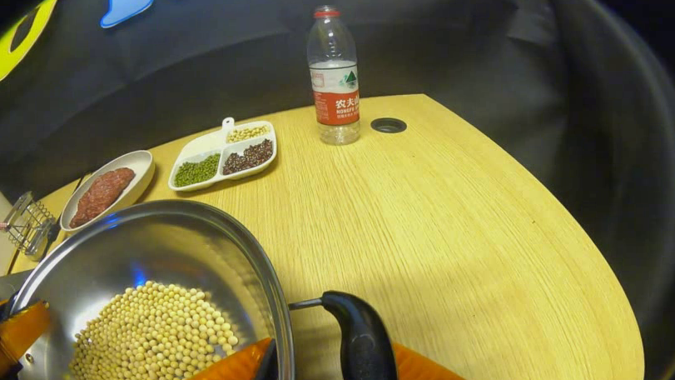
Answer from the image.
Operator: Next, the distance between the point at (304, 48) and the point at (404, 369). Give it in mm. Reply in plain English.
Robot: 508 millimeters
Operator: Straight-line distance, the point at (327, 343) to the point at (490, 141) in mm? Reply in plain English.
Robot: Straight line: 381 millimeters.
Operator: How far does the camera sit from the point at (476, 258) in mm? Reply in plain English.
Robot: Close to 200 millimeters.
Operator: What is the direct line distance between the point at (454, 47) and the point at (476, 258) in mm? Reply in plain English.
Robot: My estimate is 494 millimeters.
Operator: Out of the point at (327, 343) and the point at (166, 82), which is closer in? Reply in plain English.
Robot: The point at (327, 343).
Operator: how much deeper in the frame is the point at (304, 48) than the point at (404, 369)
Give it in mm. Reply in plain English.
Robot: The point at (304, 48) is 330 millimeters farther back.
